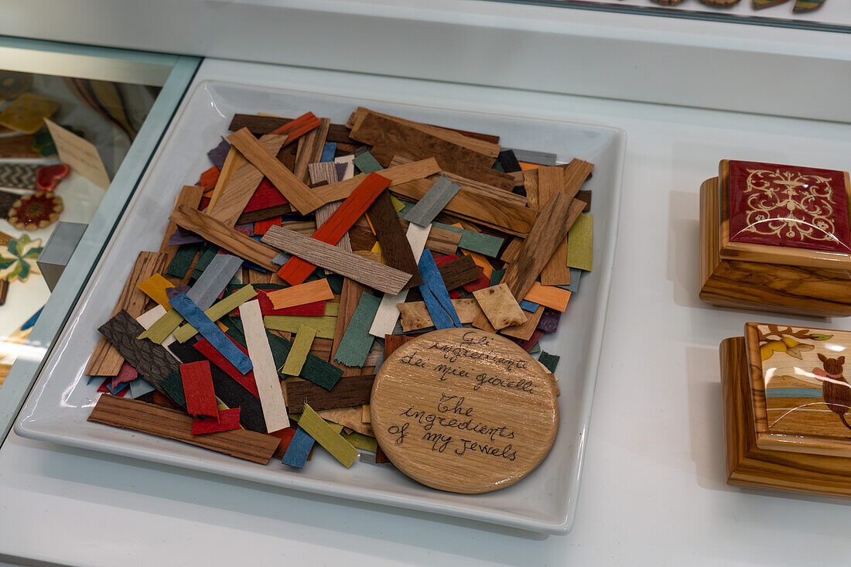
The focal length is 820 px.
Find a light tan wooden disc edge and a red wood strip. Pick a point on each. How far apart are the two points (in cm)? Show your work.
Light tan wooden disc edge: pixel (447, 473), depth ≈ 36.6 cm
Red wood strip: pixel (337, 225), depth ≈ 44.1 cm
Difference across the image ≈ 12.9 cm
Depth difference = 44.1 − 36.6 = 7.5 cm
Total distance = √(difference across the image² + depth difference²) = √(12.9² + 7.5²) = 14.9 cm
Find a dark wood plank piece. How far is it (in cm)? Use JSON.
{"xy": [181, 428], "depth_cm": 38.5}
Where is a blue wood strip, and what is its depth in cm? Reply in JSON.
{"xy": [211, 332], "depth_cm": 41.2}
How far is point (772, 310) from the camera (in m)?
0.42
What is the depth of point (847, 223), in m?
0.40
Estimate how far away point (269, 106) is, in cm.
50.5
